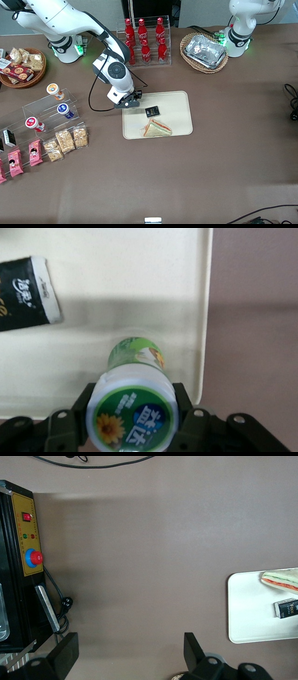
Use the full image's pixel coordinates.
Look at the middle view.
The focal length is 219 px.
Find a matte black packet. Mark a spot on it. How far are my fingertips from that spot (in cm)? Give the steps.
Where the fingertips would meet: pixel (137, 391), depth ≈ 15.5 cm
Matte black packet: pixel (9, 303), depth ≈ 17.0 cm
Forward = object depth − fingertip depth = 17.0 − 15.5 = 1.5 cm
Right of the fingertips ≈ -10.1 cm
Down from the fingertips ≈ -6.3 cm
Distance = √(forward² + right² + down²) = √(1.5² + (-10.1)² + (-6.3)²) = 12.0 cm
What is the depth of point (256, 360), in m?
0.205
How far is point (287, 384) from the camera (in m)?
0.210
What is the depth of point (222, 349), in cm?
20.3
